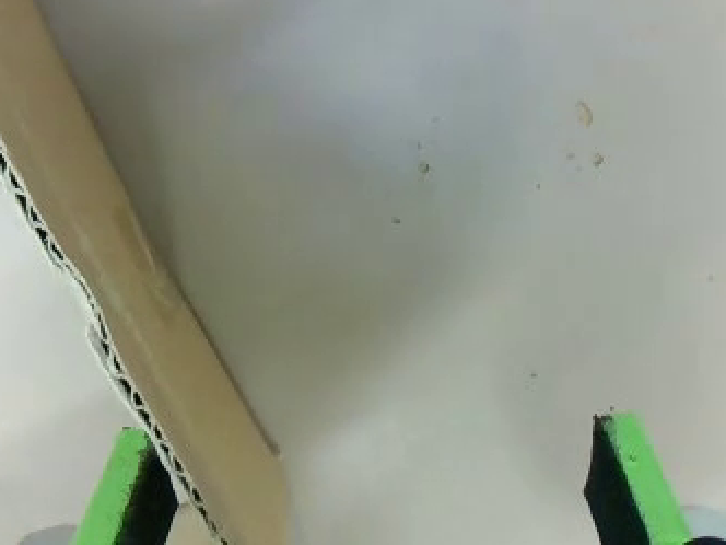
In this image, the depth of the beige table at (523, 3) is roughly 0.32 metres.
Going straight from the point at (659, 108) to the beige table at (523, 3) covers 0.08 metres.
In this image, the depth of the point at (571, 36) is roughly 0.33 metres.
